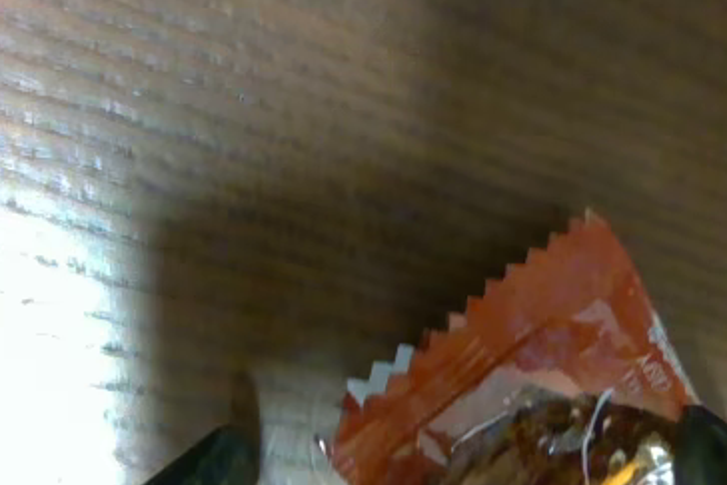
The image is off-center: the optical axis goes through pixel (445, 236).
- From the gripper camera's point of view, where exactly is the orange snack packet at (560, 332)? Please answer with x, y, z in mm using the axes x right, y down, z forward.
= (16, 14, 92)
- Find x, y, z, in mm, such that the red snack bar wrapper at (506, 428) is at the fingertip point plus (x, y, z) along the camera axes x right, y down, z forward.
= (9, -8, -5)
